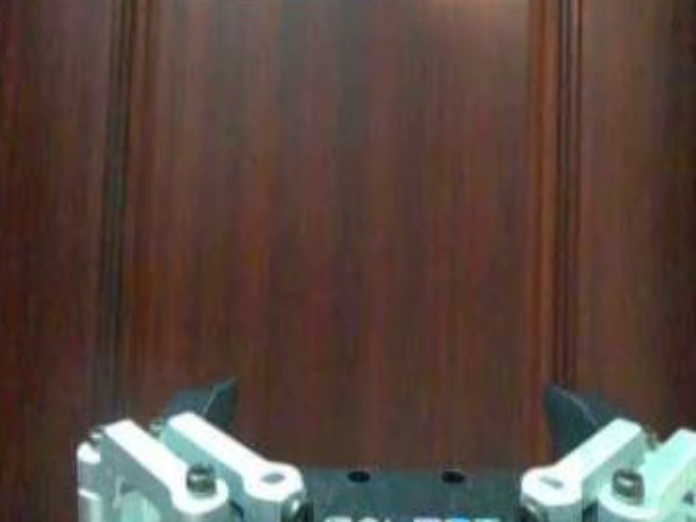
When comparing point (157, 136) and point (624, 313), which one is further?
point (157, 136)

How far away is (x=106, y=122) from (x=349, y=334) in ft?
0.943

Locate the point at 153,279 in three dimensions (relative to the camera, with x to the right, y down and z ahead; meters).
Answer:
(-0.190, 0.013, 0.632)

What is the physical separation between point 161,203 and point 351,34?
0.740 ft

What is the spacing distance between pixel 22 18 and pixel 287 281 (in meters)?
0.335

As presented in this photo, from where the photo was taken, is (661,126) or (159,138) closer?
(661,126)

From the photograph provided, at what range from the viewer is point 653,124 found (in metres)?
0.581

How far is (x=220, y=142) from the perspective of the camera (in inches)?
24.56

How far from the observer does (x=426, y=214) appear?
0.607 meters

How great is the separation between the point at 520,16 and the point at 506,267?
181 millimetres

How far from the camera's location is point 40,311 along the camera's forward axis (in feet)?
2.079

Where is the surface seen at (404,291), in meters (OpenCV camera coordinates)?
(0.055, 0.021, 0.610)

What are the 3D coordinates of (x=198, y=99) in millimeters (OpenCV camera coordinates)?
(-147, -121, 625)

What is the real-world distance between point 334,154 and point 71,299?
0.918 feet

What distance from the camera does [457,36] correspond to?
23.62 inches

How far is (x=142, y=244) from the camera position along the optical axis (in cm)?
63.2

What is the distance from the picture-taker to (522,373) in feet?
1.970

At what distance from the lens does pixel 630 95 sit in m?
0.583

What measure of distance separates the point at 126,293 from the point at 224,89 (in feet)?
0.587

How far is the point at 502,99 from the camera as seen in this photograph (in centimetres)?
59.7
